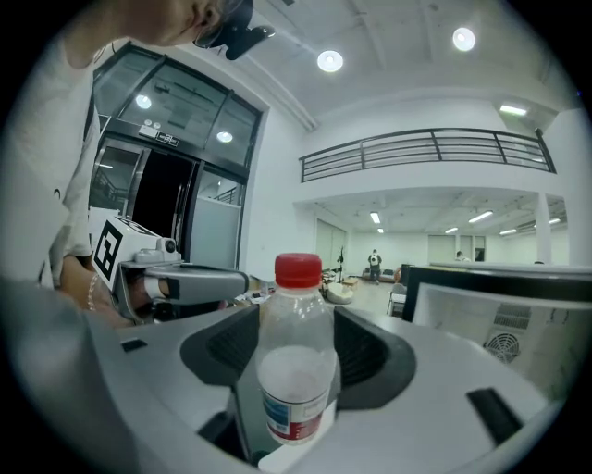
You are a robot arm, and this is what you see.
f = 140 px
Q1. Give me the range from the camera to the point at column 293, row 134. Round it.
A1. 3.33 m.

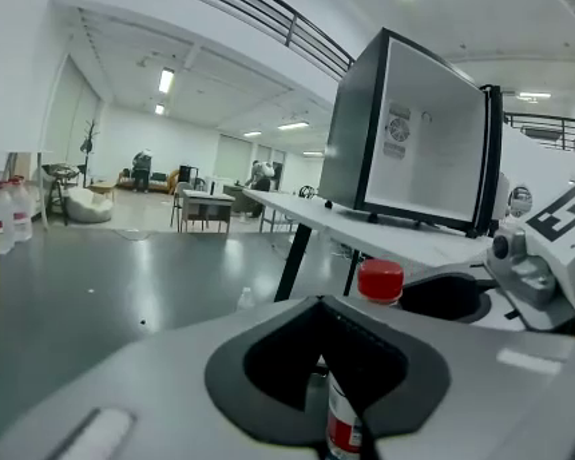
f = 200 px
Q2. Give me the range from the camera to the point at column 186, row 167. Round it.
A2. 6.41 m.

